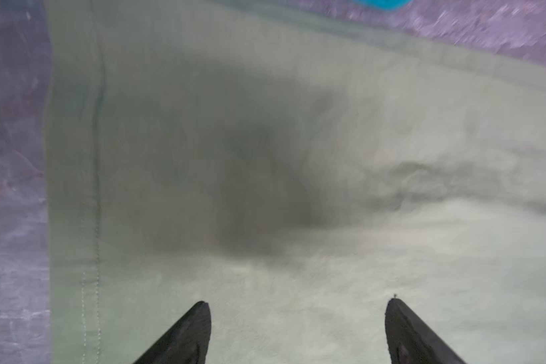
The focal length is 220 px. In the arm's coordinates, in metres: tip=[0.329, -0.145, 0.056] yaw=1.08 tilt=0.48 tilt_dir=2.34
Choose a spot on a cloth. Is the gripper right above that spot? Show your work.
Cloth: pixel (293, 167)
Where the gripper would land: (284, 277)
Error right in the picture: about 0.006 m
Error up in the picture: about 0.065 m
Picture right, in the arm's axes = (cos(yaw), sin(yaw)) = (cos(1.08), sin(1.08)) = (0.471, 0.882)
Picture up, in the arm's axes = (-sin(yaw), cos(yaw)) = (-0.882, 0.471)
Move = error right * picture right + error up * picture up = 0.006 * (0.471, 0.882) + 0.065 * (-0.882, 0.471) = (-0.055, 0.036) m
New position = tip + move = (0.329, -0.145) + (-0.055, 0.036) = (0.274, -0.109) m
Distance to move = sqrt((-0.055)^2 + 0.036^2) = 0.066 m
Lined up (within 0.02 m)? 0.066 >= 0.02, so no
